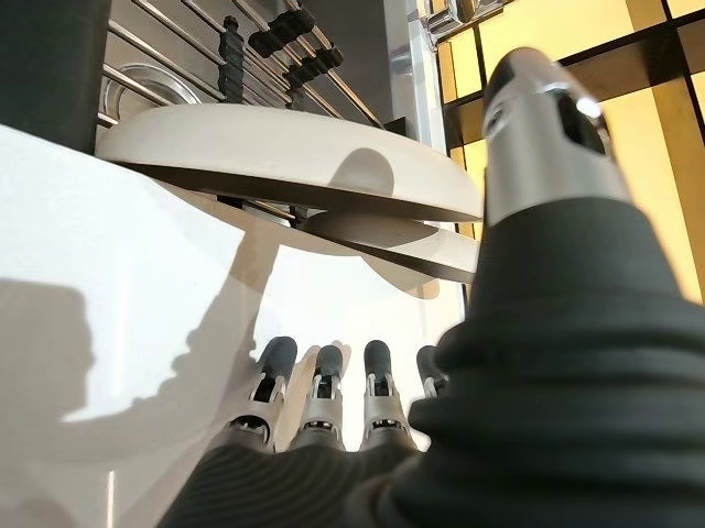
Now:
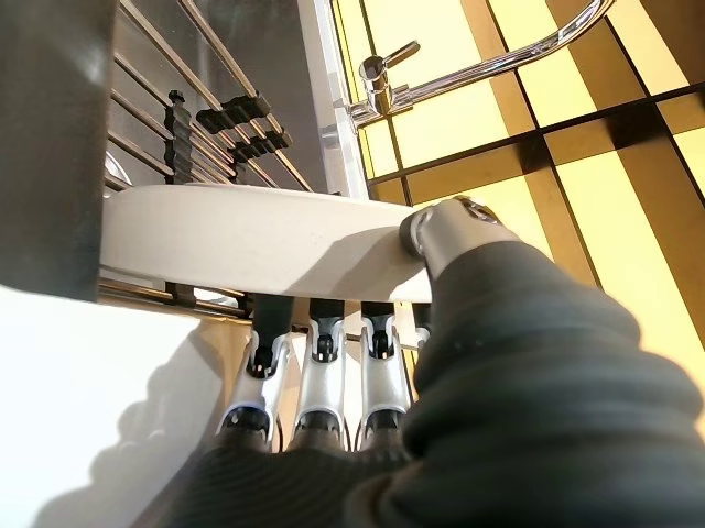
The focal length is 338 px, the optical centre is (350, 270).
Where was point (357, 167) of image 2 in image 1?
[430, 89]
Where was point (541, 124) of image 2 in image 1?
[674, 14]
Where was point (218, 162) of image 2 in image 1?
[273, 88]
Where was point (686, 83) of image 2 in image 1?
out of view
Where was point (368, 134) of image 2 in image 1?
[451, 51]
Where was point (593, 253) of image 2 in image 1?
out of view
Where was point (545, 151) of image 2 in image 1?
[679, 52]
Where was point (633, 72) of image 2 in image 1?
out of view
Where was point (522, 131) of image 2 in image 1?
[650, 24]
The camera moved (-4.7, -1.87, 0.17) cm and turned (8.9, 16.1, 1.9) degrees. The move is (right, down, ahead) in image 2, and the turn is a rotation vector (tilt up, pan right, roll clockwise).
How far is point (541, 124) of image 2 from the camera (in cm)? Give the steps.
Same point in image 1: (674, 14)
Lens distortion: too large to triangulate
Depth by eye: about 56.9 cm
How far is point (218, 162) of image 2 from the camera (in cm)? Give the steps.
Same point in image 1: (273, 88)
Lens distortion: small
With the camera's turn undone = (273, 88) rotated by (-8.9, -16.1, -1.9) degrees = (167, 140)
Parallax in x = 167 - 218 = -51 px
Pixels from centre = 167 - 350 = -183 px
Depth = (focal length * move right - pixels from centre * move ahead) / parallax = (338 * (-4.7) - (-183) * 0.17) / (-51) = (-1588.6 - (-31.11)) / (-51) = -1557.49 / (-51) = 30.5 cm
